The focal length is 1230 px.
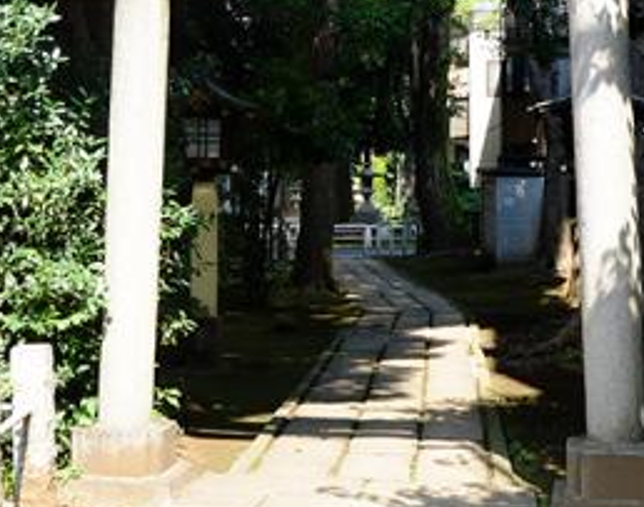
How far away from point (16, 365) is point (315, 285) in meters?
16.1

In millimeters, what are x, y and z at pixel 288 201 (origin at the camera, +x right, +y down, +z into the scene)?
(-1197, -1861, 43439)

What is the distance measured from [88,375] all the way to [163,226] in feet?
4.28

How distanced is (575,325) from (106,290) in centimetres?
903

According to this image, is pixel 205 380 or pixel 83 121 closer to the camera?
pixel 83 121

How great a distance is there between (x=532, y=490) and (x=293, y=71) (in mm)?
9828

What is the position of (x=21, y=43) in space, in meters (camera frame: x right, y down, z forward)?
(-2.19, -1.52, 8.79)

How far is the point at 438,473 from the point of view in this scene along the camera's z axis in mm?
10078

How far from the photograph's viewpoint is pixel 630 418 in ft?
28.5

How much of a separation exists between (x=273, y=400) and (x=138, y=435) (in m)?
4.78

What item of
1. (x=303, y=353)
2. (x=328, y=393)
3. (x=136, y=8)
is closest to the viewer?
(x=136, y=8)

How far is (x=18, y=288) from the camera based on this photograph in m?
8.89

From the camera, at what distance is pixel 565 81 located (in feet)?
116

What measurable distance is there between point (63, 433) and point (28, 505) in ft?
4.31

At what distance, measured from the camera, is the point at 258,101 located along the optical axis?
58.3 feet

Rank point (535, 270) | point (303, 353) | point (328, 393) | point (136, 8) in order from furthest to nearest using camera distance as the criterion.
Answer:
point (535, 270), point (303, 353), point (328, 393), point (136, 8)

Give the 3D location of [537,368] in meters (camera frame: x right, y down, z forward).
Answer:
(2.65, 1.39, 15.58)

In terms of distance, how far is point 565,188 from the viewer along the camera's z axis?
26368mm

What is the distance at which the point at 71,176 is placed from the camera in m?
9.04

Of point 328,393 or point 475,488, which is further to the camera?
point 328,393

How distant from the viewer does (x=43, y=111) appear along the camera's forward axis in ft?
30.3

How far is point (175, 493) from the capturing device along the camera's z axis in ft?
29.9

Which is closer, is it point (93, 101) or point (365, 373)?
point (93, 101)
